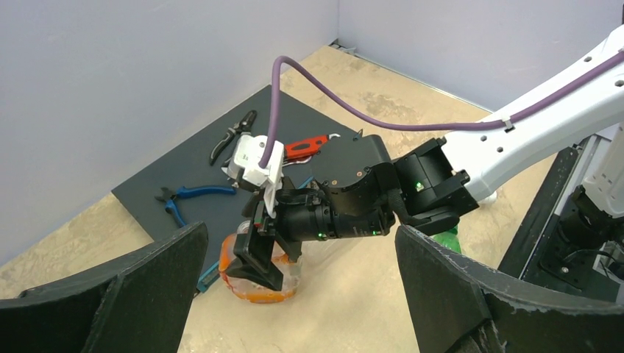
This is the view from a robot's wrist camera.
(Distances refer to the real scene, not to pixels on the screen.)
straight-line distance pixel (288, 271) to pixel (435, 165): 260 mm.
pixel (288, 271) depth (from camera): 459 mm.
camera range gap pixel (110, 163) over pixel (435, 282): 557 mm.
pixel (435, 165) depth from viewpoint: 317 mm.
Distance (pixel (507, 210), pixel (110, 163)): 811 mm.
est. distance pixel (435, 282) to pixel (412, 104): 776 mm.
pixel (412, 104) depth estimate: 814 mm.
